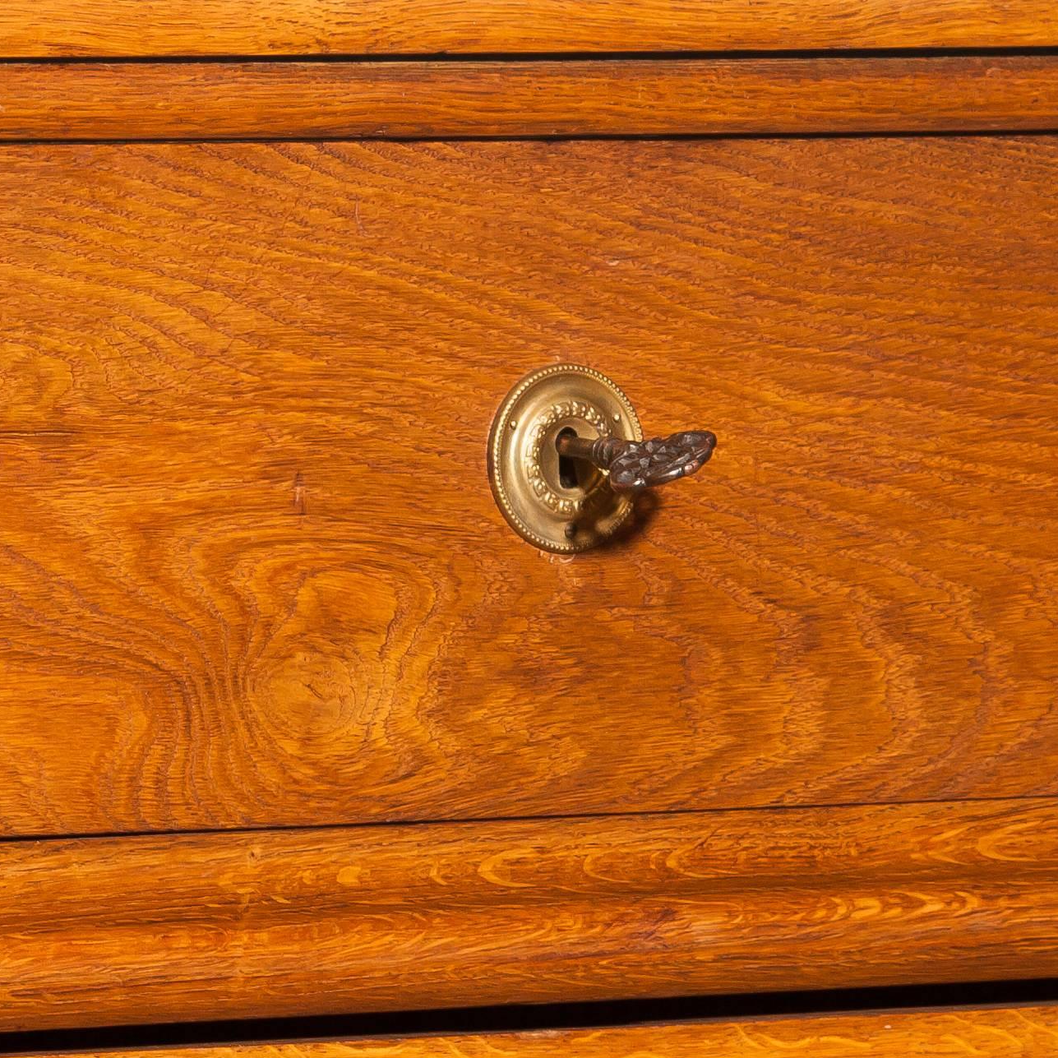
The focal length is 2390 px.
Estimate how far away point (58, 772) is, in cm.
56.6
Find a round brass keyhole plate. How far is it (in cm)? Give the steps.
Pixel: (543, 465)
Opposite edges: (557, 550), (562, 362)
Size in pixels = sqrt((562 - 557)**2 + (550 - 362)**2) = 188 px
Physical size ~ 4.5 cm
Distance from the camera = focal length * physical size / size in pixels = 2390 * 4.5 / 188 = 57.2 cm
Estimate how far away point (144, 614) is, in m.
0.57
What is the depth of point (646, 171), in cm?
57.7
